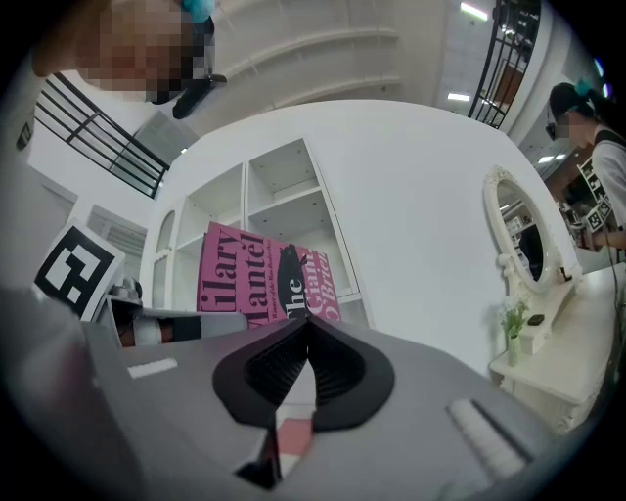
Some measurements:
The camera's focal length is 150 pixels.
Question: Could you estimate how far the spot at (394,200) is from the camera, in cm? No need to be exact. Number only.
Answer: 59

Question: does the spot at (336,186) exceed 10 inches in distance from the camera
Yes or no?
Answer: yes

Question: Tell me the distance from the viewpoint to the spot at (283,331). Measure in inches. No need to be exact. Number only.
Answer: 3

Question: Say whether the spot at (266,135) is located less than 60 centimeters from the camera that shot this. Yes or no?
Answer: no

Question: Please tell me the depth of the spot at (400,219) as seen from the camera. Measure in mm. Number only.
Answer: 558

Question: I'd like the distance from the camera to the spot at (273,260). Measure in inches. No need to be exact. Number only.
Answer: 9

